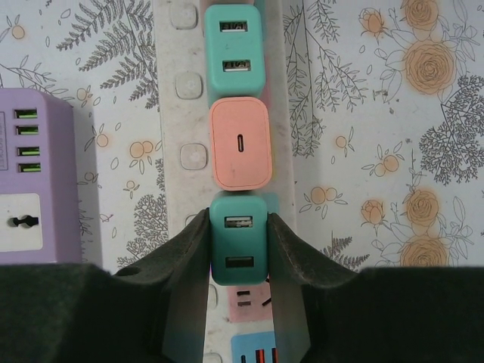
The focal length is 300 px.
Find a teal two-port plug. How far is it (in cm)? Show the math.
Location: (234, 41)
Opposite edges: (205, 55), (263, 54)
Size in pixels = √((263 - 205)² + (55 - 54)²) = 58 px
Real size ≈ 2.5 cm
Distance from the camera = focal length × real size / size in pixels = 300 × 2.5 / 58 = 12.9 cm
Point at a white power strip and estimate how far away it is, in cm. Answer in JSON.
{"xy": [192, 188], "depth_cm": 18.1}
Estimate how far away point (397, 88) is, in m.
0.221
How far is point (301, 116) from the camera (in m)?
0.215
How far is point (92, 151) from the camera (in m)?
0.204
